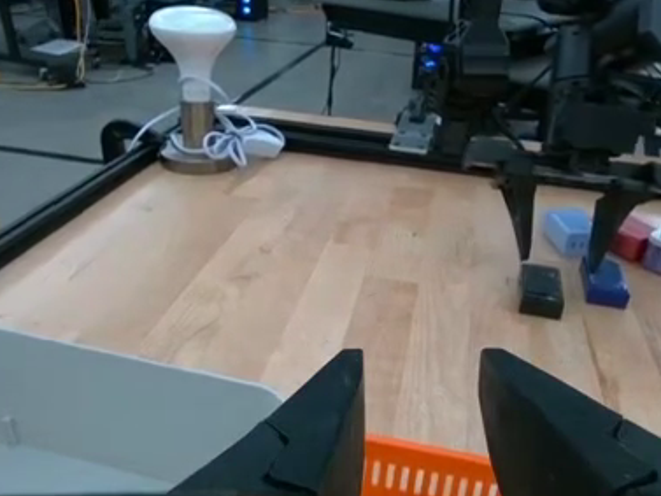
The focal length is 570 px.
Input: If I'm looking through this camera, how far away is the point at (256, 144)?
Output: 721 mm
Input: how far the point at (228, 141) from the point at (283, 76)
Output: 3498 mm
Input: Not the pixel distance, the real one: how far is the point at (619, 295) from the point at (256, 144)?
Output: 454 mm
